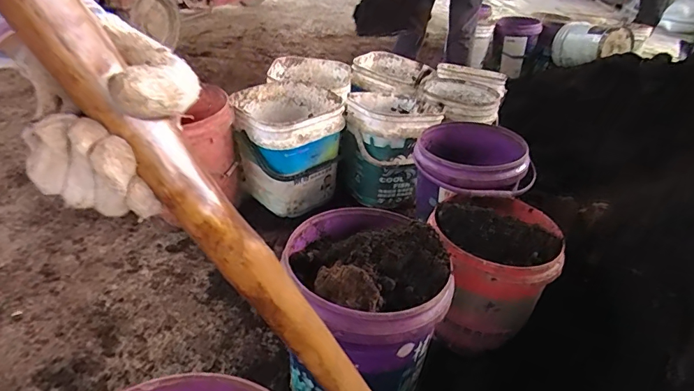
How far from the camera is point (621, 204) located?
4.422 feet

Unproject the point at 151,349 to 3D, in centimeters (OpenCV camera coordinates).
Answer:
(-44.5, 35.1, 99.8)

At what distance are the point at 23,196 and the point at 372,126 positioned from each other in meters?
1.139

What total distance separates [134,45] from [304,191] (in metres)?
1.143

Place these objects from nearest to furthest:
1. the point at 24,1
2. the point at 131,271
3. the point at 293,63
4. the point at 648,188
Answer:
the point at 24,1 < the point at 131,271 < the point at 648,188 < the point at 293,63

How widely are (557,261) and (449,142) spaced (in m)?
0.560

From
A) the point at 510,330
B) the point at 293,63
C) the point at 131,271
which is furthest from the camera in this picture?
the point at 293,63

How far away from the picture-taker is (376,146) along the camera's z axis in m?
1.385

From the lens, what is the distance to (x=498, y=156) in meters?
1.252

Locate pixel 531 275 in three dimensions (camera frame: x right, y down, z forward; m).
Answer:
(0.363, 0.157, 0.861)

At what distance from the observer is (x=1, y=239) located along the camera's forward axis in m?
1.236

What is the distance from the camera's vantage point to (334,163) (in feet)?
4.750

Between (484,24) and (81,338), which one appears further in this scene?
(484,24)

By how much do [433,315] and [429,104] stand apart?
0.951 m

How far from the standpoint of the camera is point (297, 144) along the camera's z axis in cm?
128.9

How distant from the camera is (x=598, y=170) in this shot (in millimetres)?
1602

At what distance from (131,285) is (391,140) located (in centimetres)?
86.4

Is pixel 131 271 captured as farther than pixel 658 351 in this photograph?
Yes

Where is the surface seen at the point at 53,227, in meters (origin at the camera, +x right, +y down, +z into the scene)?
(-0.874, 0.095, 1.302)

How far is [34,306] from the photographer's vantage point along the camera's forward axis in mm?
1064

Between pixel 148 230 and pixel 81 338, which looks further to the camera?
pixel 148 230

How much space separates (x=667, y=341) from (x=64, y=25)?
109.0 centimetres

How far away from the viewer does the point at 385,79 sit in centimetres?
169.4
